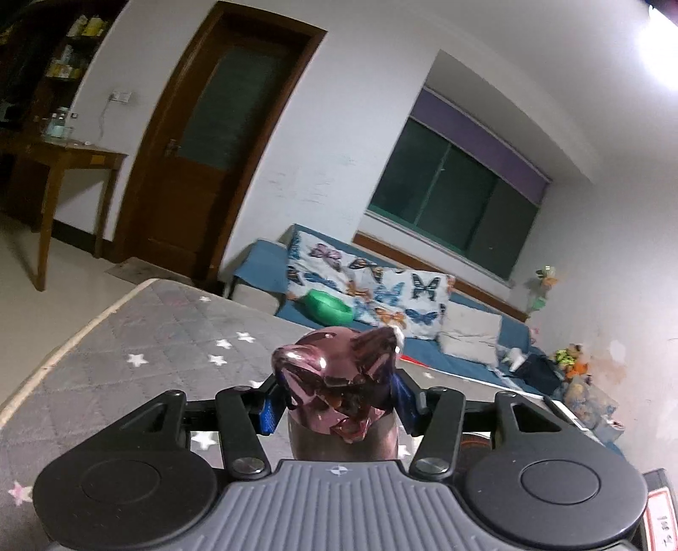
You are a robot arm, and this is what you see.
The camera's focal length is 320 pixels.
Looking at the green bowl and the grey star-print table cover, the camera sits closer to the grey star-print table cover.
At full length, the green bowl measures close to 252 millimetres.
